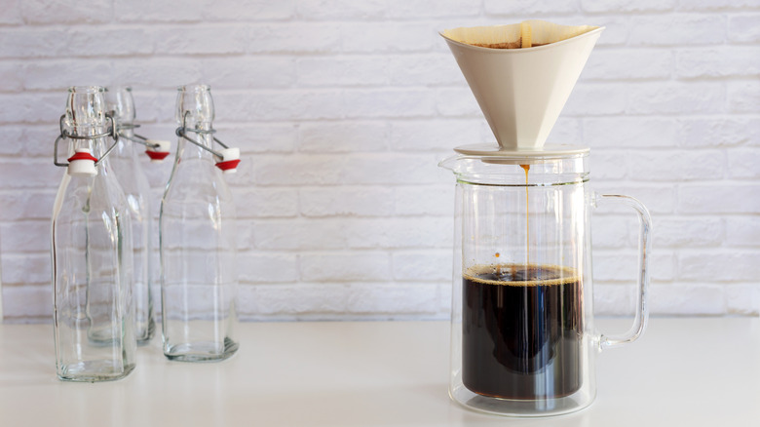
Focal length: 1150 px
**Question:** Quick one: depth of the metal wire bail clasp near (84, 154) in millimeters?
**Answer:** 923

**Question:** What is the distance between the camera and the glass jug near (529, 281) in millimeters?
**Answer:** 862

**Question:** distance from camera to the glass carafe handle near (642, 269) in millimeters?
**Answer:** 908

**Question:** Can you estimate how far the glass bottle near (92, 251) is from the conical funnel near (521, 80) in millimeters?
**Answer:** 389

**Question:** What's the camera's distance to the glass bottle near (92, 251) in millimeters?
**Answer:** 971

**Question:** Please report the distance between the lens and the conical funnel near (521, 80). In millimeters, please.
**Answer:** 858

